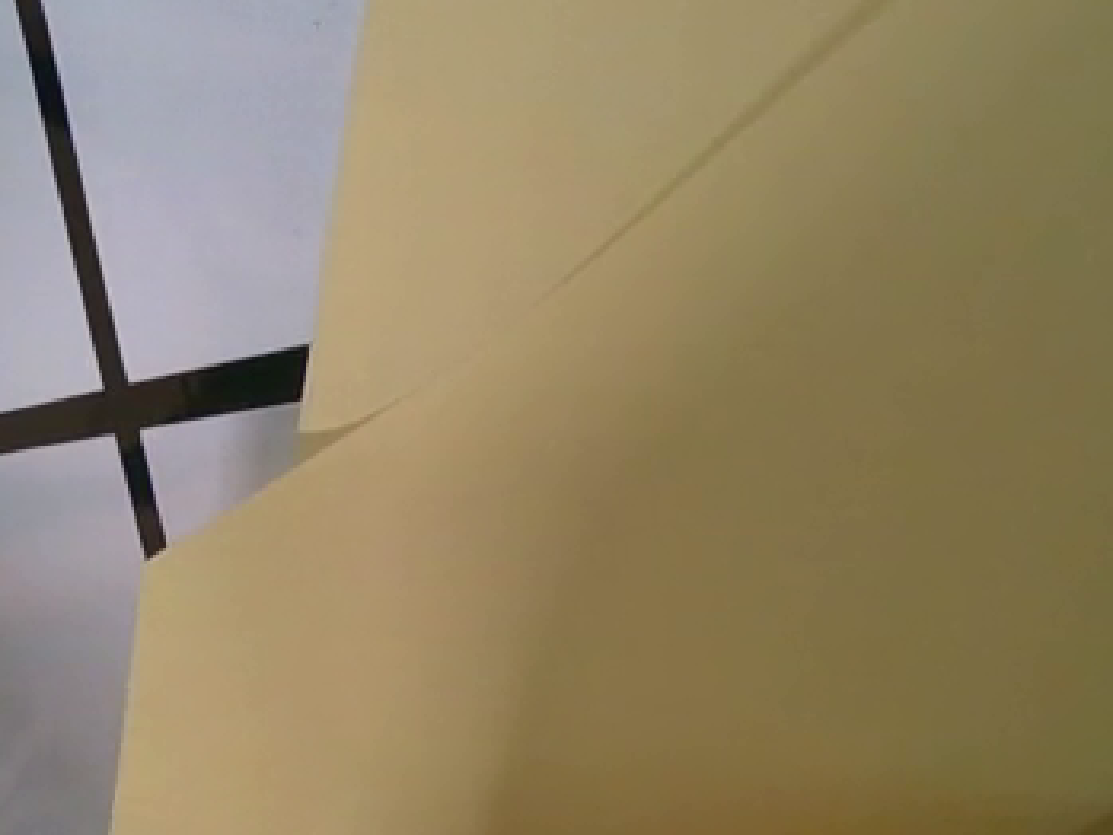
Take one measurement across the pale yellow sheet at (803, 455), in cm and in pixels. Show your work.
Actual size ≈ 3.9 cm
Edge pixels: (628, 233), (1089, 819)
Size in pixels = sqrt((1089 - 628)^2 + (819 - 233)^2) = 746 px
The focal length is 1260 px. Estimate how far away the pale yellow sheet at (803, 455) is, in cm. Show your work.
Distance from the camera = focal length * actual size / size in pixels = 1260 * 3.9 / 746 = 6.6 cm
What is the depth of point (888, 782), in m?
0.07
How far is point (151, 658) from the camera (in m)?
0.11
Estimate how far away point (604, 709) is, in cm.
8.1
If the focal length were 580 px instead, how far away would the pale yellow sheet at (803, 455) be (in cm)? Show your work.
Distance from the camera = focal length * actual size / size in pixels = 580 * 3.9 / 746 = 3.0 cm
